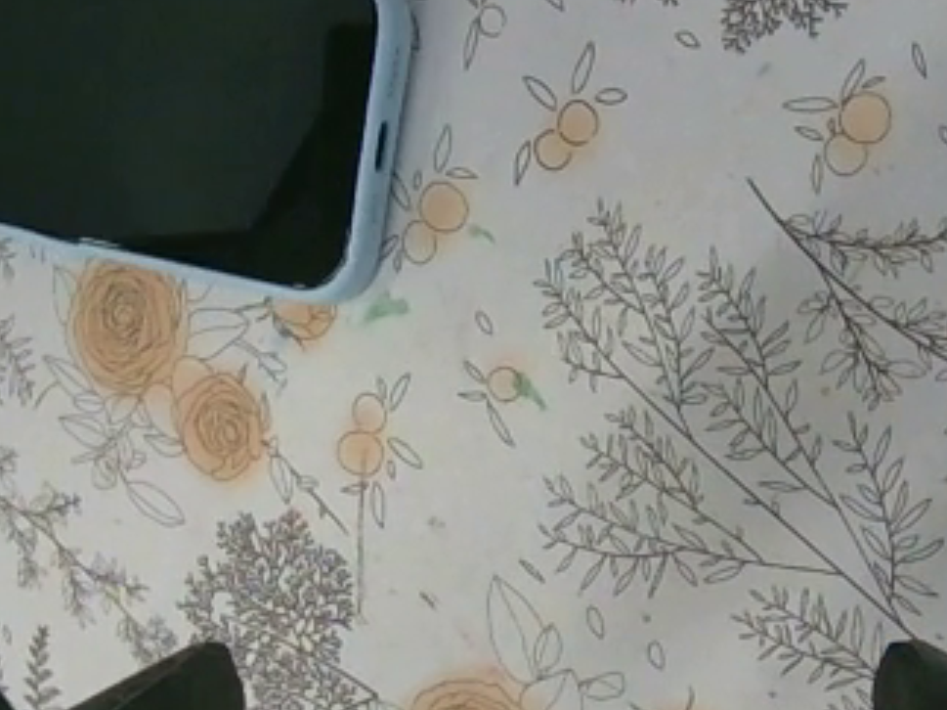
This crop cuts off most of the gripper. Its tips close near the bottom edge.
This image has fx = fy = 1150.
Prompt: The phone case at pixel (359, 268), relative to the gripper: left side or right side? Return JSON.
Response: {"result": "left"}

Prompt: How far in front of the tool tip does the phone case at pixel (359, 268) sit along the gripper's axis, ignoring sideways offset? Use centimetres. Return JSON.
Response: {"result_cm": 13.5}

